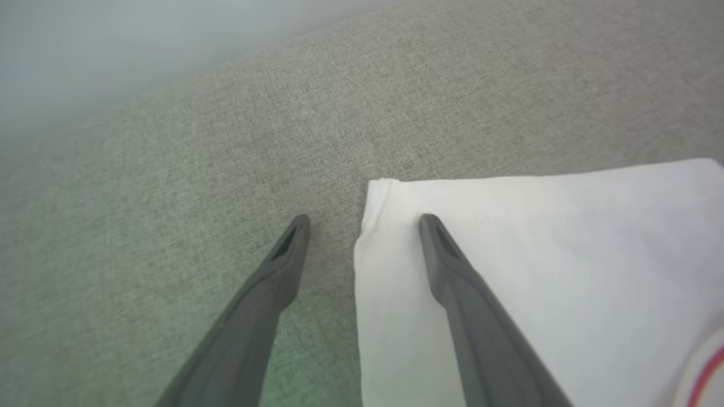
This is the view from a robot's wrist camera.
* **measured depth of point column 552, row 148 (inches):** 5
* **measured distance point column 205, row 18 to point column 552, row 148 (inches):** 11
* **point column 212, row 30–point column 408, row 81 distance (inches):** 8
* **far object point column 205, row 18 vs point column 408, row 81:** point column 205, row 18
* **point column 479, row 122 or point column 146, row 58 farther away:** point column 146, row 58
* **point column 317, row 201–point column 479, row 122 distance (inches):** 3
